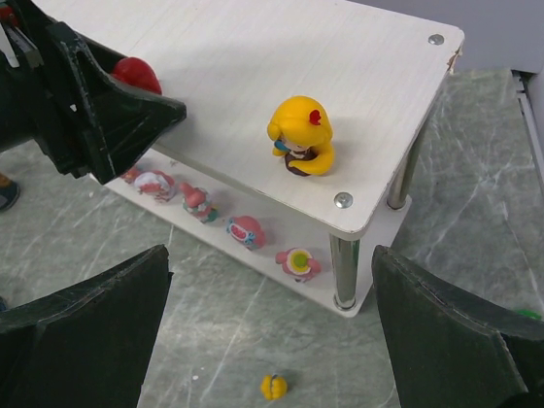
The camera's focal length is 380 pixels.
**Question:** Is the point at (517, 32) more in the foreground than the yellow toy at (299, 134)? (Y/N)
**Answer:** N

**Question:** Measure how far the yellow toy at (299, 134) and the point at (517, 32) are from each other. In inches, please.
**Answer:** 24.6 in

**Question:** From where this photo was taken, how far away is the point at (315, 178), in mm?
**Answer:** 259 mm

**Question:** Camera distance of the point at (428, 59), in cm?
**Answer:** 28.9 cm

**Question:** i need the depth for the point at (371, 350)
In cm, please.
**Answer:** 52.1 cm

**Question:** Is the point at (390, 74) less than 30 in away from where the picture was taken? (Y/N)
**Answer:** Y

